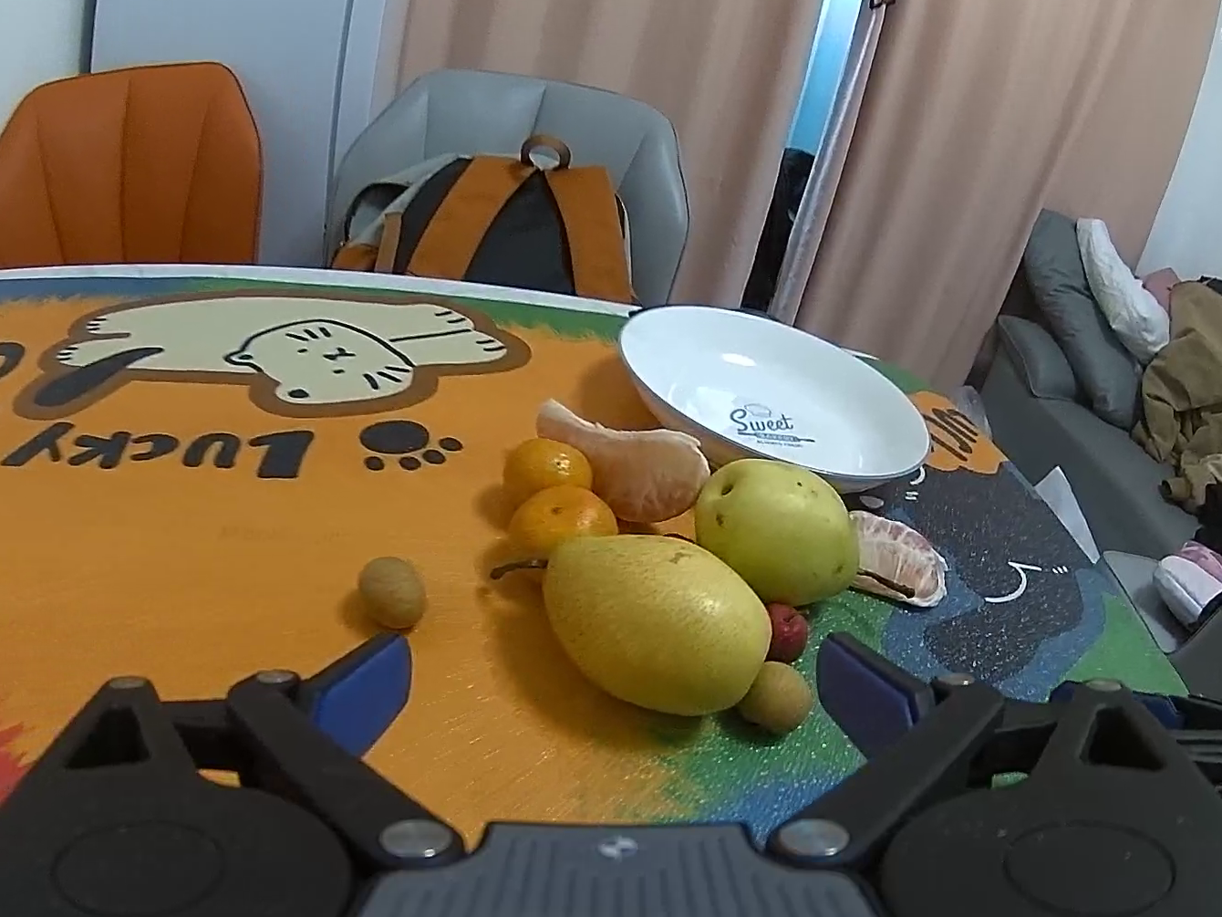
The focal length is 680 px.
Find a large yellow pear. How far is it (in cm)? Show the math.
Location: (649, 617)
Edges: (544, 593), (767, 649)
Size in the image = √((767 - 544)² + (649 - 593)²) = 230 px
Real size ≈ 7.9 cm
Depth = focal length · real size / size in the image = 680 · 7.9 / 230 = 23.4 cm
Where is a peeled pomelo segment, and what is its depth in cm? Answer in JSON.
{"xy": [649, 476], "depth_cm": 30.1}
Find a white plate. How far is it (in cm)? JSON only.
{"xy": [740, 381], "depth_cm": 46.8}
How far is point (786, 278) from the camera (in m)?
1.734
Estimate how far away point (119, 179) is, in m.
0.763
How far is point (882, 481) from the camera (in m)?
0.351
